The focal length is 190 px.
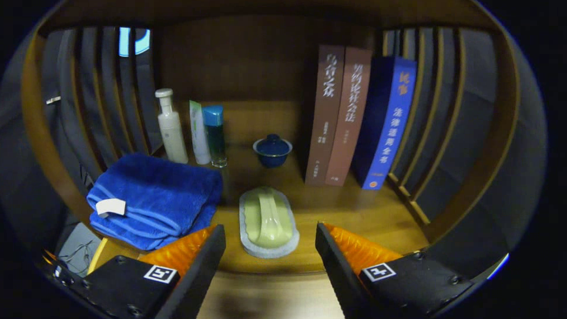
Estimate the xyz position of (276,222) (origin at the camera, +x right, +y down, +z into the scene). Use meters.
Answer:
(-0.007, 0.084, 0.213)

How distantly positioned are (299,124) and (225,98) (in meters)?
0.187

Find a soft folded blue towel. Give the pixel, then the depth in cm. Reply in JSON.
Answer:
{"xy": [155, 199], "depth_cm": 20.4}

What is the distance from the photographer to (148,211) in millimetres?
186

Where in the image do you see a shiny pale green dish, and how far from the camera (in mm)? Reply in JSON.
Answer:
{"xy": [268, 219], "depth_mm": 212}

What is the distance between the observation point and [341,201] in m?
0.309

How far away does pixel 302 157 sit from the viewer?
42.0 centimetres

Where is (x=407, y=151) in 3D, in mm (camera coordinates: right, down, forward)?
(235, -13, 310)

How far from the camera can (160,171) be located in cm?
24.7

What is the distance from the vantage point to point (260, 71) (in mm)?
373

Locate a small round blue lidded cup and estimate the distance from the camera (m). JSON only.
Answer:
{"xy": [272, 150], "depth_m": 0.355}

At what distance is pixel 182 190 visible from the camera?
0.229m

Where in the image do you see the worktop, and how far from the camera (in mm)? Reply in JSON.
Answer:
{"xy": [361, 214], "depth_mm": 280}

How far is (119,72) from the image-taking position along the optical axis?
210mm

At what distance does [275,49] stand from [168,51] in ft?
0.841

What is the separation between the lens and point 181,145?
0.356 m

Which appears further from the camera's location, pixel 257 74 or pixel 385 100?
pixel 257 74

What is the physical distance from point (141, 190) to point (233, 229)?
14.7cm

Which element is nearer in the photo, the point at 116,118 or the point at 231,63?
the point at 116,118

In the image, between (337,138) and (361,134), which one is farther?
(361,134)

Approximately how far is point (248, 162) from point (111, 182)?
0.271 meters
